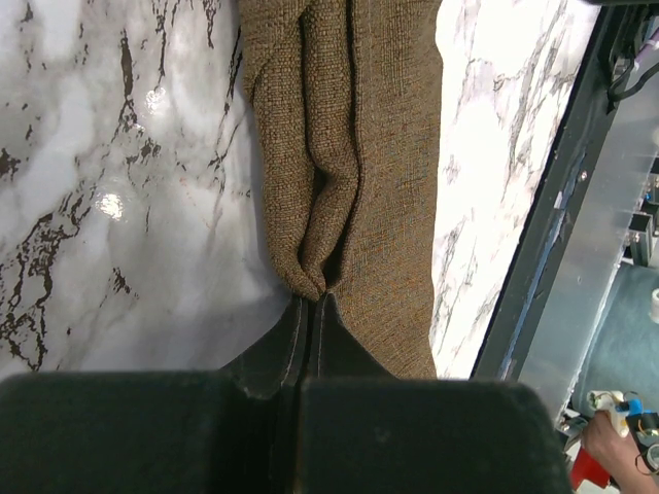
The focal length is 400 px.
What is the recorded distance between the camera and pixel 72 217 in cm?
9.2

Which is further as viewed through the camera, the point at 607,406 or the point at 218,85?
the point at 607,406

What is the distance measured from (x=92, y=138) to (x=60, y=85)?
0.038ft

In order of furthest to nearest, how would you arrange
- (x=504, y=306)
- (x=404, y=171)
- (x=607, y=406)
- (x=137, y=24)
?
(x=607, y=406) > (x=504, y=306) > (x=404, y=171) > (x=137, y=24)

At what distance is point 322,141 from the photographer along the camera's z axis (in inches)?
4.89

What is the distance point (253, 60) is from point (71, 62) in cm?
4.4

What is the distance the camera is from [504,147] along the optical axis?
0.836 feet

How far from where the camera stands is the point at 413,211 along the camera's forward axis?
6.95 inches

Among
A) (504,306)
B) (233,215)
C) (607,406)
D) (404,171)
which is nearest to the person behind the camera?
(233,215)

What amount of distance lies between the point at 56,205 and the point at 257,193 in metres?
0.055

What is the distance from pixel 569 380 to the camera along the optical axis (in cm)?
70.6

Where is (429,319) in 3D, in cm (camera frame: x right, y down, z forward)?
(5.2, 3.6, 21.6)

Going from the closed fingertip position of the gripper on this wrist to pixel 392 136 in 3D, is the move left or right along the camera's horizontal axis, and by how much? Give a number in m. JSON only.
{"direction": "right", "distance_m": 0.029}

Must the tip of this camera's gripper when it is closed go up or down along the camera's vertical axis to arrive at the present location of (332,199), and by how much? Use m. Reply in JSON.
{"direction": "up", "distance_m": 0.036}

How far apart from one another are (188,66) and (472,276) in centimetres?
22.3

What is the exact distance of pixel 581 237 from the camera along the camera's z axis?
46.7cm

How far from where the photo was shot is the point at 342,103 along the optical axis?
123 millimetres

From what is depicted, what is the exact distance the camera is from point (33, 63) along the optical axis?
80 mm

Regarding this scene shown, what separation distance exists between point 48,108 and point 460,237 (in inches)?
8.32

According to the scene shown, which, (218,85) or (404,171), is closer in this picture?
(218,85)

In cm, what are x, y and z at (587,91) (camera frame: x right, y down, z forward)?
(22.1, -14.0, 34.6)

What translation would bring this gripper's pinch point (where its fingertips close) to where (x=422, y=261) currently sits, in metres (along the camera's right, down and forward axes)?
(0.050, -0.014, 0.046)

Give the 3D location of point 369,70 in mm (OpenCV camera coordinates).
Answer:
(12, -57, 126)

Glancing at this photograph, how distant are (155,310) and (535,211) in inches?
12.39

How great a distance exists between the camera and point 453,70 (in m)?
0.189

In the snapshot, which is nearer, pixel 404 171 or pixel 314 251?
pixel 314 251

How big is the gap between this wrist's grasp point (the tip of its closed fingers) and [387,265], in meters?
0.041
